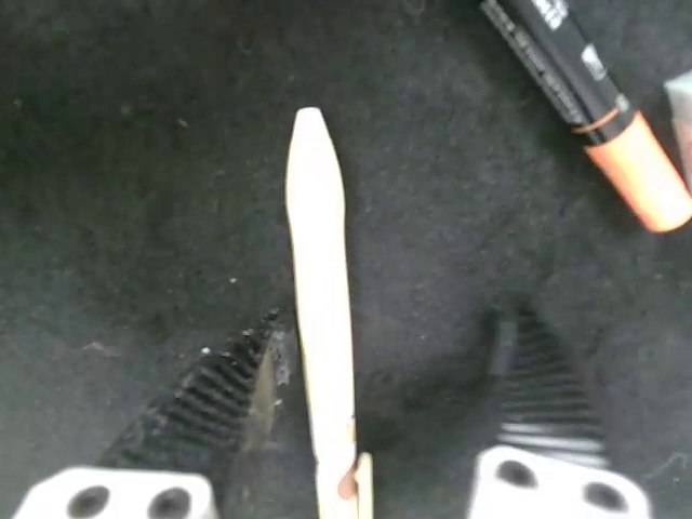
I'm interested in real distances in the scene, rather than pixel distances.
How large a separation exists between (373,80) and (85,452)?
121 millimetres

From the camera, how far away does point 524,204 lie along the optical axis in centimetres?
10.9

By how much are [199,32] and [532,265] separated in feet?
0.286

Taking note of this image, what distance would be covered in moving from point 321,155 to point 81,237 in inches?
2.20

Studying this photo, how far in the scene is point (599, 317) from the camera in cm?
12.2

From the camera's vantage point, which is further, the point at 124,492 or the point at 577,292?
the point at 577,292

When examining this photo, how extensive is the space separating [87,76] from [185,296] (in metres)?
0.050

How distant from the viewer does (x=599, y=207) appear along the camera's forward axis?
11.0 cm

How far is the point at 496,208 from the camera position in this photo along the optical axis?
4.29 inches

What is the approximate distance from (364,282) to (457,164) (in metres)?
0.034

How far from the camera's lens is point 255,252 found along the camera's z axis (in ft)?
0.364

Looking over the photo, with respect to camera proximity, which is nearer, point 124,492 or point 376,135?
point 124,492

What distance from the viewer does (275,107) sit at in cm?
9.8

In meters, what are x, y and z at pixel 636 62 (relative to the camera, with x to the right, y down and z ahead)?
(0.059, -0.038, 0.098)

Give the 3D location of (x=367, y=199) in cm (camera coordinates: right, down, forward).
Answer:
(0.6, -1.2, 10.7)

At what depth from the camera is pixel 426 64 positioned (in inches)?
3.79

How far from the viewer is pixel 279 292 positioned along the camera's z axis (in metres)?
0.115

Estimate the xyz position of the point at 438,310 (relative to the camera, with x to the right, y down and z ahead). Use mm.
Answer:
(24, 14, 119)

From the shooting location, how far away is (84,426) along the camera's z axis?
5.07 inches
